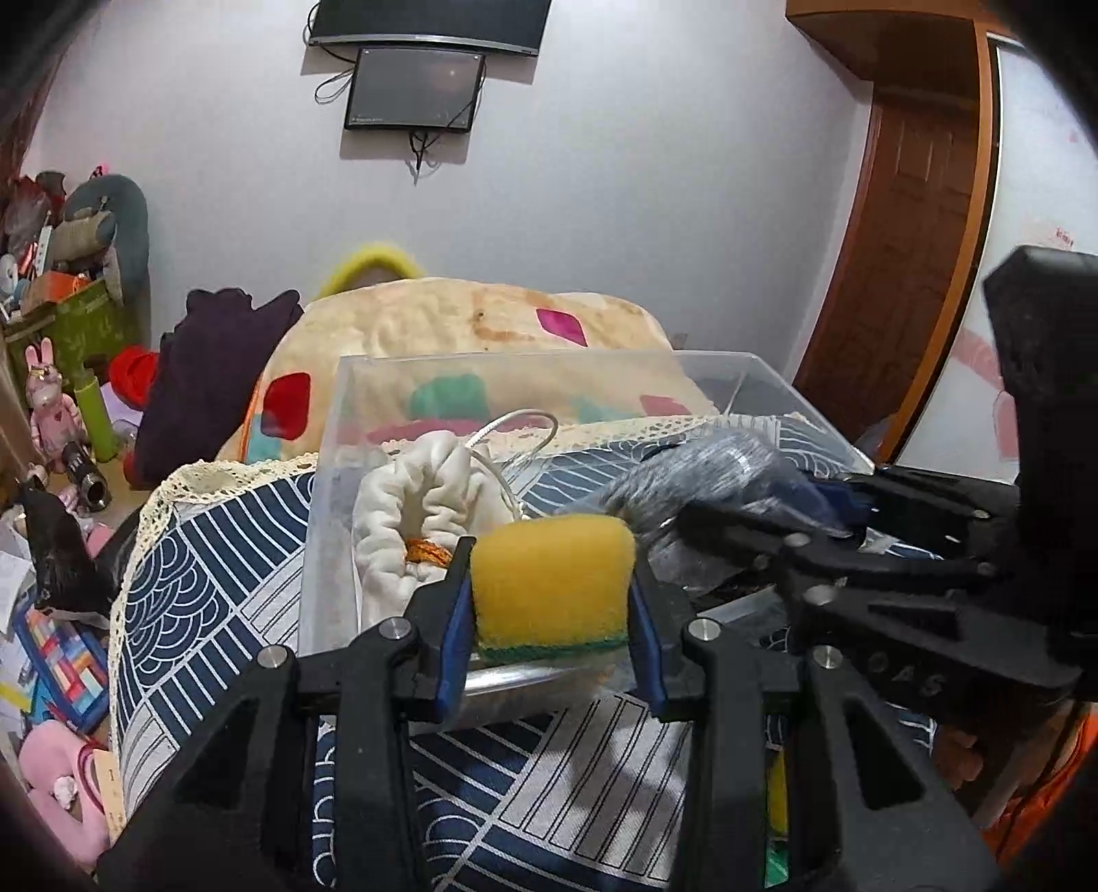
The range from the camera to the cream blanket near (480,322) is 25.0 inches.
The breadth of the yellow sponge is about 1.5 inches.
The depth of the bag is 5.7 inches.
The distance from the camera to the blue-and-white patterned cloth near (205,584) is 6.1 inches.
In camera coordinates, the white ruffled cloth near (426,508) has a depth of 5.1 inches.
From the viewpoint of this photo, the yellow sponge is 3.8 inches away.
